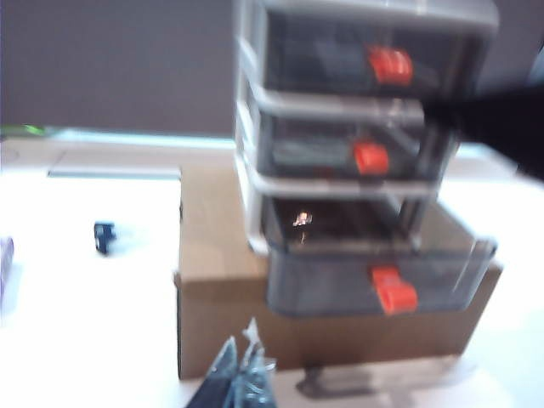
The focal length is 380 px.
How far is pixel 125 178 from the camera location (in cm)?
56.2

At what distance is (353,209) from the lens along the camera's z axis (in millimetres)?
298

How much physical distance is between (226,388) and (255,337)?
203mm

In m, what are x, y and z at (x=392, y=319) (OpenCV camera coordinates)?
(0.087, 0.087, 0.297)

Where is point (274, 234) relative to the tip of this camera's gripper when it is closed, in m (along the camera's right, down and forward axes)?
(0.006, -0.019, 0.158)

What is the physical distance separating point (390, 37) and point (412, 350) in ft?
0.784

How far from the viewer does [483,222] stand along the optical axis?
0.561 meters

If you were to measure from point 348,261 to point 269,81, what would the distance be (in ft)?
0.376

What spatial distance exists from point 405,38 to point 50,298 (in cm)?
34.5

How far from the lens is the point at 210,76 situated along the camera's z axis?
613 mm

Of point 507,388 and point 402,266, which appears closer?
point 402,266

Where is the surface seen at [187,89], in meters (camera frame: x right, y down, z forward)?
(-0.147, -0.185, 0.618)

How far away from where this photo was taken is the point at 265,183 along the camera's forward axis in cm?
25.2

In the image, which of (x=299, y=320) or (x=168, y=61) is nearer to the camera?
(x=299, y=320)

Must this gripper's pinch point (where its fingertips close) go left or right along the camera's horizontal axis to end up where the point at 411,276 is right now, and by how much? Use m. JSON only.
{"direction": "right", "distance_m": 0.091}

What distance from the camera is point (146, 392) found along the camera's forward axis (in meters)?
0.272

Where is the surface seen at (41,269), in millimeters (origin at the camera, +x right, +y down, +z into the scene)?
(-228, 61, 371)

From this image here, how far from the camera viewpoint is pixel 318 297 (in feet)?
0.766

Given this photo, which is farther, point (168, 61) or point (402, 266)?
point (168, 61)

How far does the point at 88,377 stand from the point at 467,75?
32.3 centimetres

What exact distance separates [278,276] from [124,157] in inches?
19.10

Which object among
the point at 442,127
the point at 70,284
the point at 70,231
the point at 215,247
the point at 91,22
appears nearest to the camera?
the point at 442,127

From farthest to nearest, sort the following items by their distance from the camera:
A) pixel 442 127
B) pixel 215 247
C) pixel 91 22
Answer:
pixel 91 22 → pixel 215 247 → pixel 442 127

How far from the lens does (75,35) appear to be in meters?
0.562

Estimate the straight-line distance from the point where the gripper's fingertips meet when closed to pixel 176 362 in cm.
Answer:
22.8

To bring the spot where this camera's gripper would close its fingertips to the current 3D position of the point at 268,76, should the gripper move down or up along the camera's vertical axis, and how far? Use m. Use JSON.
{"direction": "up", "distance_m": 0.112}

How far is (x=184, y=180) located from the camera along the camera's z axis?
362mm
